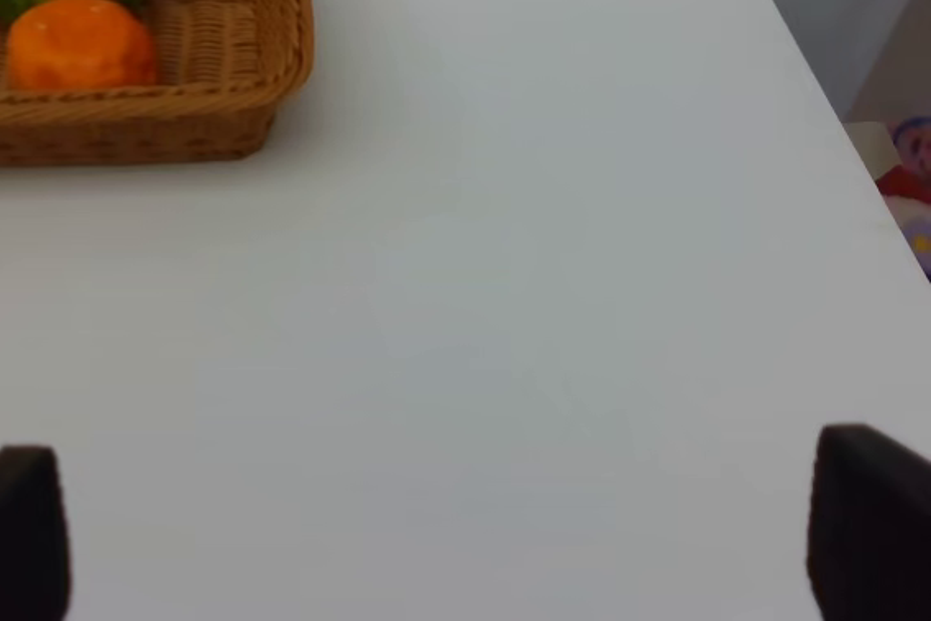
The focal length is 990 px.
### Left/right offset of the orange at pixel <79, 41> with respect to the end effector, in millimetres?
left 167 millimetres

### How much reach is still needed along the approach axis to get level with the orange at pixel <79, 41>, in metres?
about 0.404 metres

